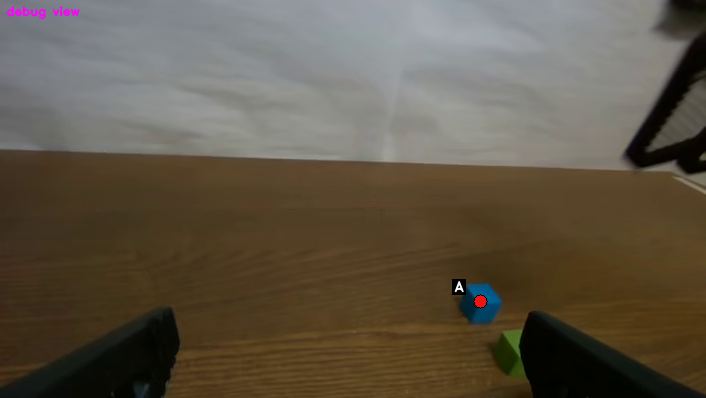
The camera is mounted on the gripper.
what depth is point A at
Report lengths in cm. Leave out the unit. 35.1
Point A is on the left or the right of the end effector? right
